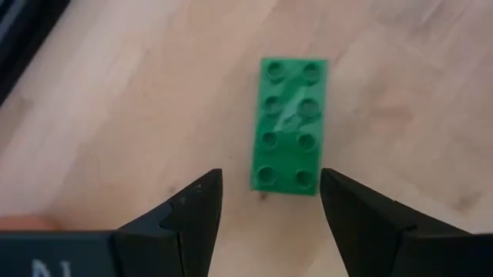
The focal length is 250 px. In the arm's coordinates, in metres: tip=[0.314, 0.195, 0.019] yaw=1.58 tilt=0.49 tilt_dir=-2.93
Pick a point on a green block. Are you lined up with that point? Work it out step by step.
Green block: pixel (288, 145)
Spot straight below the gripper: (271, 183)
Gap right in the picture ≈ 0.008 m
Gap up in the picture ≈ 0.017 m
Picture right, in the arm's axes = (cos(yaw), sin(yaw)) = (cos(1.58), sin(1.58)) = (-0.009, 1.000)
Picture up, in the arm's axes = (-sin(yaw), cos(yaw)) = (-1.000, -0.009)
Move = gap right * picture right + gap up * picture up = 0.008 * (-0.009, 1.000) + 0.017 * (-1.000, -0.009) = (-0.017, 0.008) m
New position = tip + move = (0.314, 0.195) + (-0.017, 0.008) = (0.297, 0.203) m
Distance to move = sqrt((-0.017)^2 + 0.008^2) = 0.019 m
Lined up (within 0.02 m)? 0.019 < 0.02, so yes
